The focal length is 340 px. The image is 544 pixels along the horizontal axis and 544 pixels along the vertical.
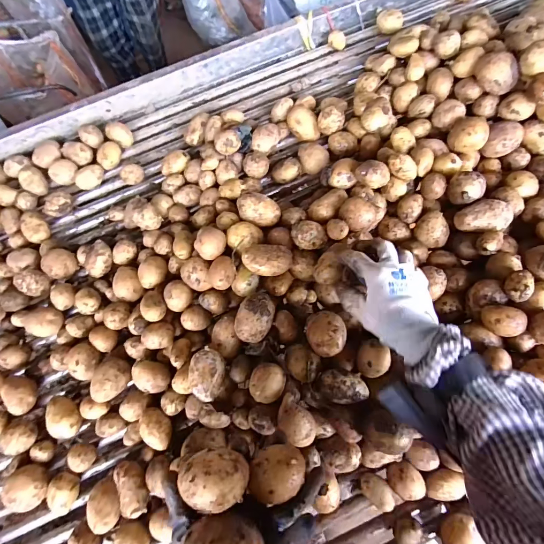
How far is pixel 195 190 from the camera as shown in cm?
60.6

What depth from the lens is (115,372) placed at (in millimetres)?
494

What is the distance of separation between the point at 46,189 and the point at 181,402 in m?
0.487

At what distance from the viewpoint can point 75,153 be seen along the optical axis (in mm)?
648

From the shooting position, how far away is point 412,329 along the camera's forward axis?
0.347m

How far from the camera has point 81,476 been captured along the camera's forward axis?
0.483 metres

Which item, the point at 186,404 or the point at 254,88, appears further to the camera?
the point at 254,88

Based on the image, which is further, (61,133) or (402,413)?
(61,133)

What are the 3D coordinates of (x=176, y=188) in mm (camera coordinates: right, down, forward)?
(-170, -150, 613)

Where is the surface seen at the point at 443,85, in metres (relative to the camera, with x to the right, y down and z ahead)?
(0.292, -0.317, 0.586)

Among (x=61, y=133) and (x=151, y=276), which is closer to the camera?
(x=151, y=276)

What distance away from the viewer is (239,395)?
1.544 ft

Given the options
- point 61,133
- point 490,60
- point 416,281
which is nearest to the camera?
point 416,281

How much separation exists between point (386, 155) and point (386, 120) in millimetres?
79

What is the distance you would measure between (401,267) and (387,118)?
0.323 meters

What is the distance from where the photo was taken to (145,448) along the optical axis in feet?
1.579

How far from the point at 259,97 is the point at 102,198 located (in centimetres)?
37.1

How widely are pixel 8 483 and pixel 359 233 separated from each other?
1.945 feet

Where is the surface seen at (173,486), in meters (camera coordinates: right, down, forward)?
(-0.099, 0.214, 0.343)

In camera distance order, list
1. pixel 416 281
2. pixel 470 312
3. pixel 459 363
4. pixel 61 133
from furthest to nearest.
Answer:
pixel 61 133
pixel 470 312
pixel 416 281
pixel 459 363

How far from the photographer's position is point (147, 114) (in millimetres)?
712

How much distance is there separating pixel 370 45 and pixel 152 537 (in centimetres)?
94.3

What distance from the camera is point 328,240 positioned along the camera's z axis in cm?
51.6
